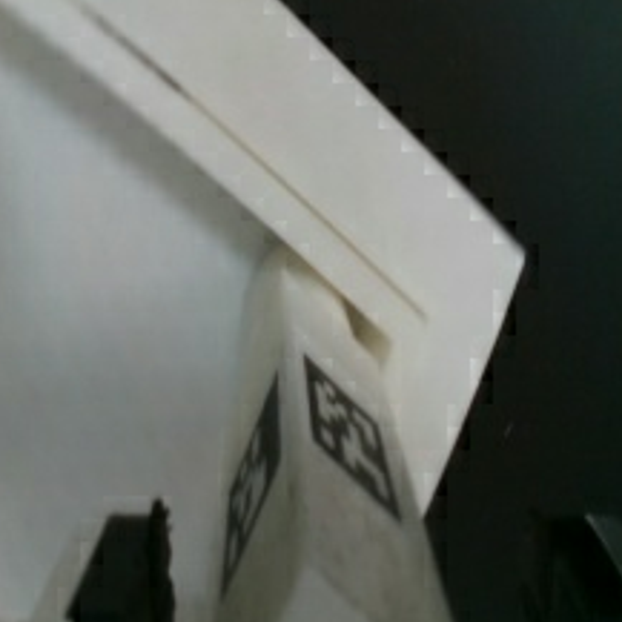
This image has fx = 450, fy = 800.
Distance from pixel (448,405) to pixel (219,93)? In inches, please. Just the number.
3.2

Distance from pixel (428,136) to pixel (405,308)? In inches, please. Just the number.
1.5

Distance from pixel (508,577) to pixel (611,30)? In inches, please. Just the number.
4.8

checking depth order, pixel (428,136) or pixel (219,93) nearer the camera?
pixel (219,93)

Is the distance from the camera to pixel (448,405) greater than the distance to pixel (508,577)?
No.

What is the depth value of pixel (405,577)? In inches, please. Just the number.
2.8

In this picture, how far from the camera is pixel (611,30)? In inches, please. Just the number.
5.7

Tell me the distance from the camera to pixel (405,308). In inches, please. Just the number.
4.9

